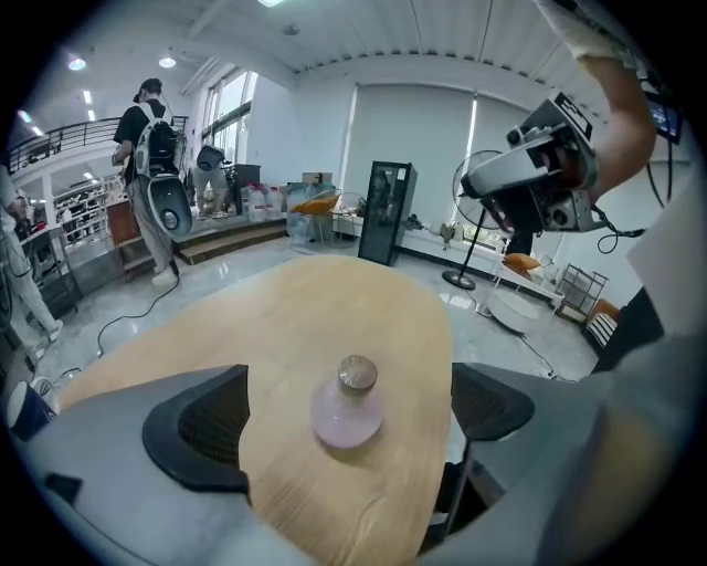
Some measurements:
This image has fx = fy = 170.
Q: Which one is more in the foreground, pixel [400, 283] or pixel [445, 259]? Return JSON.
A: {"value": "pixel [400, 283]"}
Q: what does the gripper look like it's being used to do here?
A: pick up or put down something
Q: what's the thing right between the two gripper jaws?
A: it's a small pinkish bottle with a speckled, shiny cap.
Q: how far away is the spot at [331, 320] from the camera in this shot
Measure in m. Return JSON.
A: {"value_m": 0.32}
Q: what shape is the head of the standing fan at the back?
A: round
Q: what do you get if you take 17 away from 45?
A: 28
